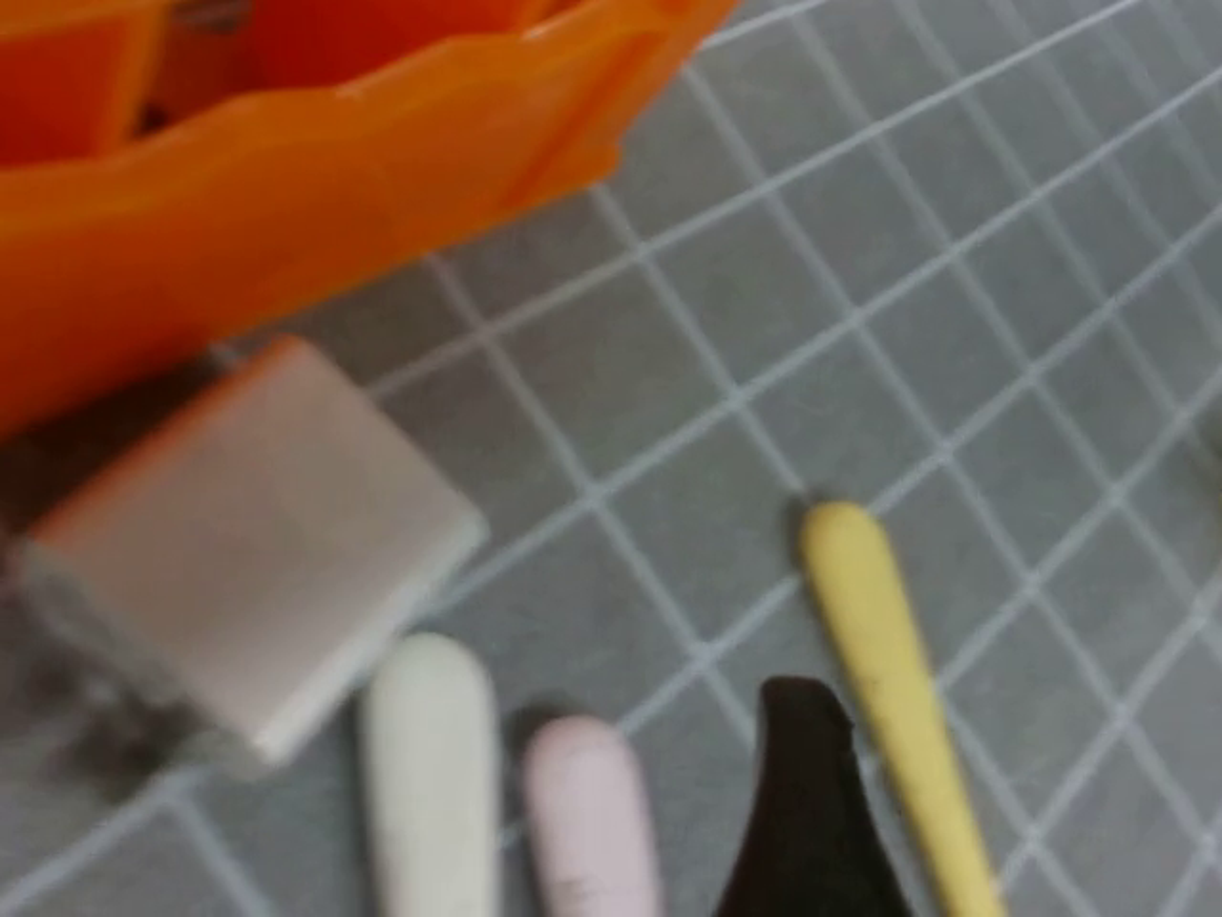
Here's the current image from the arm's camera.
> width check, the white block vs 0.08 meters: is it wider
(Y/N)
N
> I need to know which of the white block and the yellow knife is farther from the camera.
yellow knife
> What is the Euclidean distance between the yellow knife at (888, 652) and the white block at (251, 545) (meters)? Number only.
0.17
